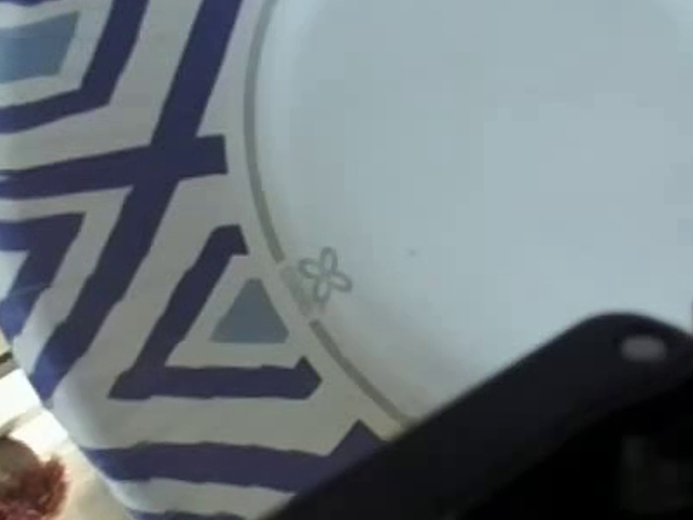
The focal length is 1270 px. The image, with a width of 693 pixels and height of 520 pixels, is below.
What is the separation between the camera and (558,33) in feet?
0.635

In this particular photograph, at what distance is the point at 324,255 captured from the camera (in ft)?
0.744

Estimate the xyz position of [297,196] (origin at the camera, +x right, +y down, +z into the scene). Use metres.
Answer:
(-0.008, -0.011, 0.225)

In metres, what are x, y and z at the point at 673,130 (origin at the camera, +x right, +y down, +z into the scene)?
(0.049, -0.019, 0.188)

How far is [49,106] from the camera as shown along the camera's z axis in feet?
0.698

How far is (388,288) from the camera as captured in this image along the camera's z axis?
0.738 ft

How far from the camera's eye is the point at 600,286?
0.205 meters

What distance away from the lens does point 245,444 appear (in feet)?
0.730

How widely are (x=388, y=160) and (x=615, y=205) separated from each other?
41 mm

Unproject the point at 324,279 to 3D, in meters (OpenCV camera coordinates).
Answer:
(-0.003, 0.003, 0.227)

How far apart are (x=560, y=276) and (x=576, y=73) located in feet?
0.115

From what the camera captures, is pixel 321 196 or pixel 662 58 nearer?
pixel 662 58

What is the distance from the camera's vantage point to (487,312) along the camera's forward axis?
218mm

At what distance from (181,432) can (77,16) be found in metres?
0.069

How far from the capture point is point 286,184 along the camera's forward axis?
0.737 feet

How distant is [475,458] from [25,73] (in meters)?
0.128

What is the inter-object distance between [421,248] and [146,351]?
1.88 inches

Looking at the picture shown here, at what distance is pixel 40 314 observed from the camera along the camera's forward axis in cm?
22.0

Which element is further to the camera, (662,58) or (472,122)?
(472,122)

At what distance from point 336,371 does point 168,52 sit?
0.061 meters
